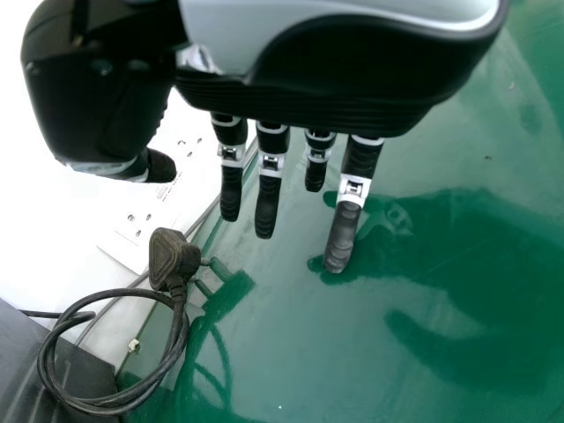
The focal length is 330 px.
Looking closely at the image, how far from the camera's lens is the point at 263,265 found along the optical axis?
164 mm

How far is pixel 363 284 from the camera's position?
0.105 meters

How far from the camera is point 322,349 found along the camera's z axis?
9.9 centimetres

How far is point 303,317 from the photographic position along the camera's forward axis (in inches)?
4.57

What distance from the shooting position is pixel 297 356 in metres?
0.105

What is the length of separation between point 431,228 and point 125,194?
29.9 cm

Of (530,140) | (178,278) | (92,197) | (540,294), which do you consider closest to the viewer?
(540,294)

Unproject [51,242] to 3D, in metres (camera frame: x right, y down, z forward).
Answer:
(-0.226, 0.032, 0.240)

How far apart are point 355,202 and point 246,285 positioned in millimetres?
84

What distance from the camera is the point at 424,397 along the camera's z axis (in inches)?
2.57

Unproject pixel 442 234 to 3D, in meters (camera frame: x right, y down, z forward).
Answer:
(0.041, 0.008, 0.093)

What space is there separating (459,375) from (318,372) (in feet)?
0.148

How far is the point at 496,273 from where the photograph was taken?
0.072 m

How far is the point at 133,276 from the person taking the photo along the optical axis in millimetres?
267

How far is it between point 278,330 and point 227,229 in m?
0.134

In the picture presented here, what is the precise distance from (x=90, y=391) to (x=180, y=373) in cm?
7.4

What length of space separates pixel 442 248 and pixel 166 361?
14.6 centimetres

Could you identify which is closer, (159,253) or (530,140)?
(530,140)

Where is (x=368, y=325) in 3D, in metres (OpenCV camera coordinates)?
(0.018, 0.035, 0.092)

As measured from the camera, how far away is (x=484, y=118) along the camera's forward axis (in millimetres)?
111

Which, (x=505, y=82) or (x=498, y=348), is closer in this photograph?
(x=498, y=348)

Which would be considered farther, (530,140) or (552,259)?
(530,140)

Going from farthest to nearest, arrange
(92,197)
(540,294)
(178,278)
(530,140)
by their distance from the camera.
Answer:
(92,197) → (178,278) → (530,140) → (540,294)
